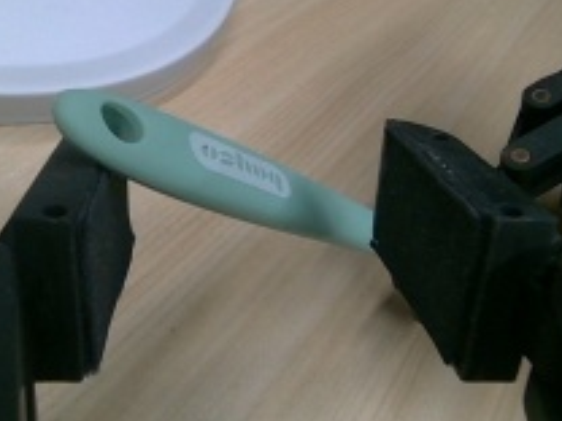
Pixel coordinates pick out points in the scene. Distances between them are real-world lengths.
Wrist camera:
Prompt: Let me check the distance from point (312, 106) to point (268, 381).
Response: roughly 11.0 centimetres

Prompt: Tell me the distance between the camera and point (444, 282).
Response: Depth: 8.9 centimetres.

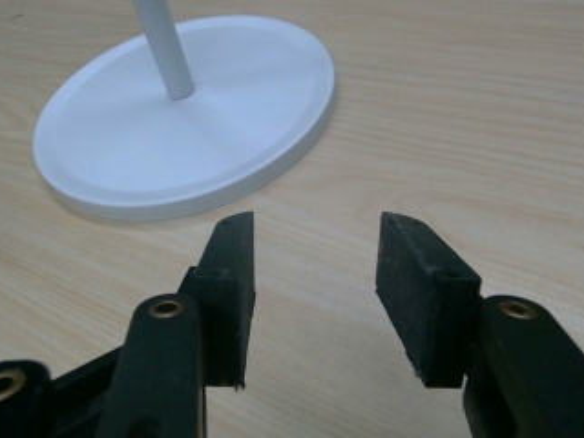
Prompt: Let me check the distance from point (433, 103) to point (510, 305).
Response: roughly 20.2 centimetres

Prompt: Tell me the distance between the camera and point (329, 344).
Response: Depth: 16.4 centimetres.

